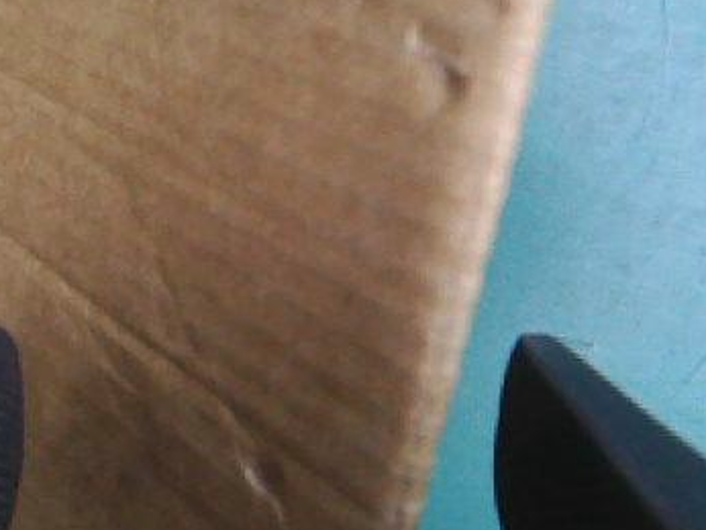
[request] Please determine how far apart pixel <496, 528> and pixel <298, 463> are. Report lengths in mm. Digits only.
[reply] 121
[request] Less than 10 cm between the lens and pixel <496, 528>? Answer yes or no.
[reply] No.
